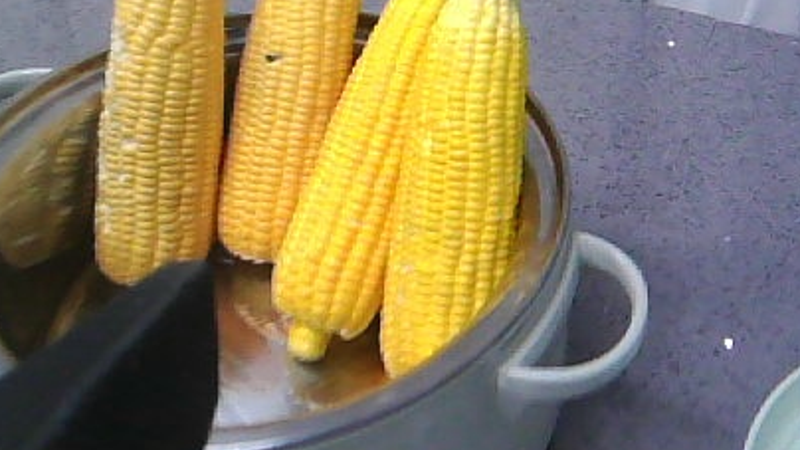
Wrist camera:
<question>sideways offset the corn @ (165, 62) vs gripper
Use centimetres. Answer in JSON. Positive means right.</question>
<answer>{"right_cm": -14.0}</answer>
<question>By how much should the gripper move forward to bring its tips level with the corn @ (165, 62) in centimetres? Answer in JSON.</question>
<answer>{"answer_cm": 27.2}</answer>
